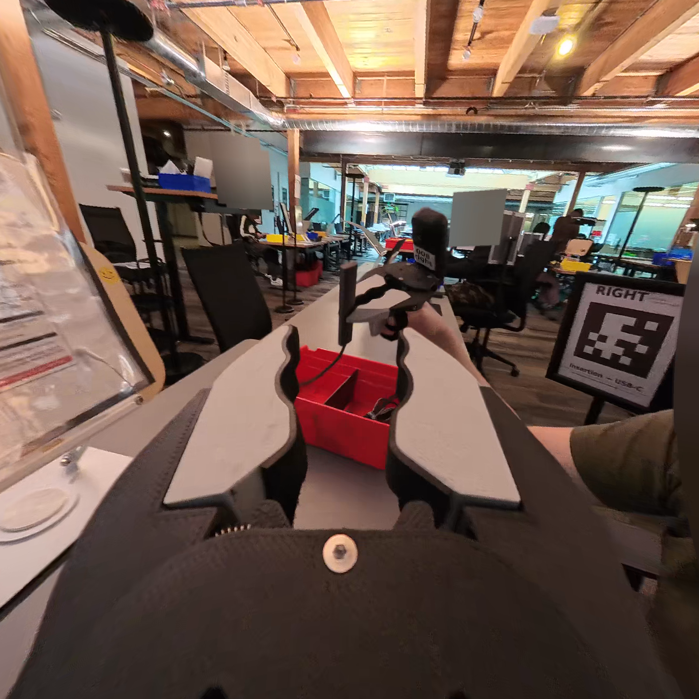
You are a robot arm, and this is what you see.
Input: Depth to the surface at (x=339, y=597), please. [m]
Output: 0.045
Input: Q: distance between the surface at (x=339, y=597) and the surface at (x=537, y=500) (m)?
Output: 0.045
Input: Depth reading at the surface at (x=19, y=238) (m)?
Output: 0.325
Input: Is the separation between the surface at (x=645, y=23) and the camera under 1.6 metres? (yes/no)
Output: no
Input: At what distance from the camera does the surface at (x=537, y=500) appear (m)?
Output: 0.062
